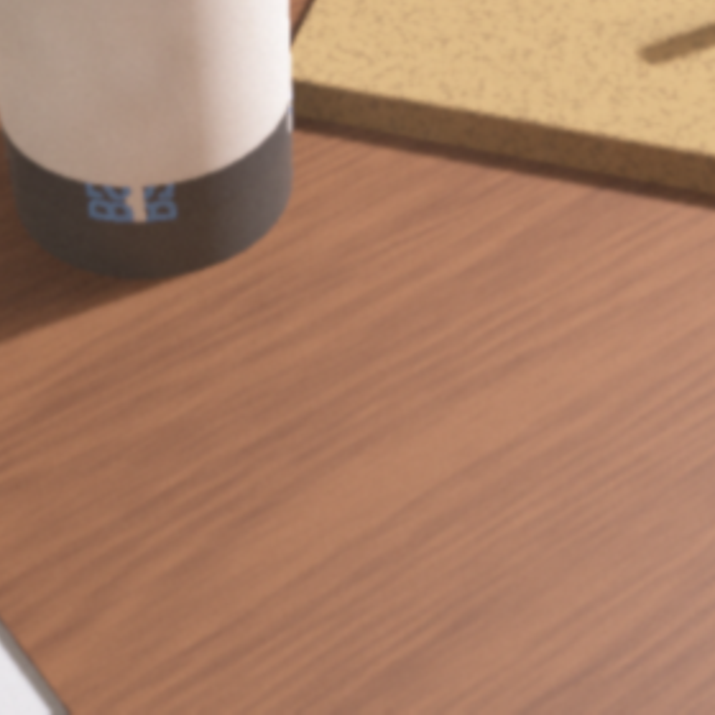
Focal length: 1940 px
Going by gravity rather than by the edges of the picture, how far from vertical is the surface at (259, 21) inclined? ~0 deg.
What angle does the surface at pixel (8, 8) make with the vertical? ~0 deg.
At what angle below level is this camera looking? ~47 deg.
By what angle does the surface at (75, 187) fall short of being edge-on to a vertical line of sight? ~0 deg.
